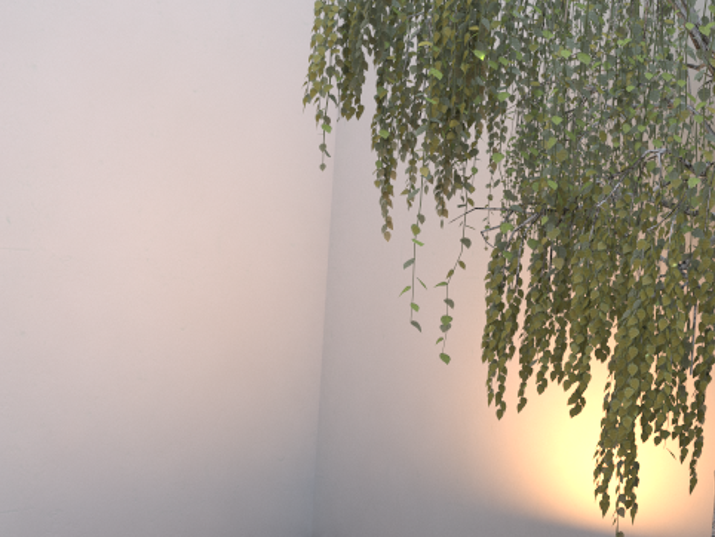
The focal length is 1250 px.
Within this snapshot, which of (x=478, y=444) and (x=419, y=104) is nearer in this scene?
(x=419, y=104)

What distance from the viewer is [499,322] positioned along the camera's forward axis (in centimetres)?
284

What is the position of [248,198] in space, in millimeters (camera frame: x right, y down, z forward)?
(-403, -264, 5177)

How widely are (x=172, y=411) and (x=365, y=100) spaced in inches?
56.8

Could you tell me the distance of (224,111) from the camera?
5.09 m

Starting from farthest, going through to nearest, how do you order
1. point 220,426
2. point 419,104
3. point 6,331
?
1. point 220,426
2. point 6,331
3. point 419,104

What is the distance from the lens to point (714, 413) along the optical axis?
4.00 metres

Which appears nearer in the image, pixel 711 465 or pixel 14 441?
pixel 711 465

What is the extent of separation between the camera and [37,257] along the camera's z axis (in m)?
4.63

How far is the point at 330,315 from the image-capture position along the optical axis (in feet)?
17.8

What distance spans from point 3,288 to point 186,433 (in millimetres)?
882

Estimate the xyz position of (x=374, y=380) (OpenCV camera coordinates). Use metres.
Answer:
(0.08, 0.46, 5.21)

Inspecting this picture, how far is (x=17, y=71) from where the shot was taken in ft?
15.0

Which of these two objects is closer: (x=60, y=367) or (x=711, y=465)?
(x=711, y=465)

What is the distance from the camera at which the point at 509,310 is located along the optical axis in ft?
9.16

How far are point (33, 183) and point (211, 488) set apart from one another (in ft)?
4.37

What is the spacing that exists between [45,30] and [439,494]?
2.13 m

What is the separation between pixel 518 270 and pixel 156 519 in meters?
2.62

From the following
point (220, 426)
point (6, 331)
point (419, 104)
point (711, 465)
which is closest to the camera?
point (419, 104)

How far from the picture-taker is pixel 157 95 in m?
4.91

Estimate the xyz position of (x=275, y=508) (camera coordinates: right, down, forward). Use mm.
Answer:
(-312, 985, 5323)

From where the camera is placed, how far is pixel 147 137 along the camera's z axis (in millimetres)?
4883

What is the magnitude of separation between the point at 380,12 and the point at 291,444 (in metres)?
2.68
